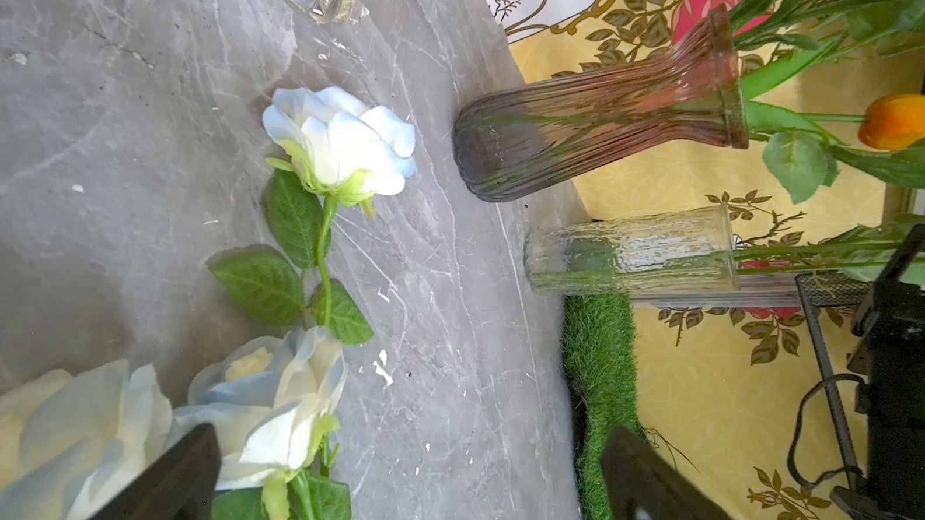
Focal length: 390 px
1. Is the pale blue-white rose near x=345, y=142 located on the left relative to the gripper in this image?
Yes
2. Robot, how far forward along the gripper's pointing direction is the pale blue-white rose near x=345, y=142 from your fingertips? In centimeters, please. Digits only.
13.9
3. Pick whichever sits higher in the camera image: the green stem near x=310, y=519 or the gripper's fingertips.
The gripper's fingertips
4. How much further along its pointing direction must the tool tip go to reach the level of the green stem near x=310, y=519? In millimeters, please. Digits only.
47
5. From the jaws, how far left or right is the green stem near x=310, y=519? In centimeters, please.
left by 4.6
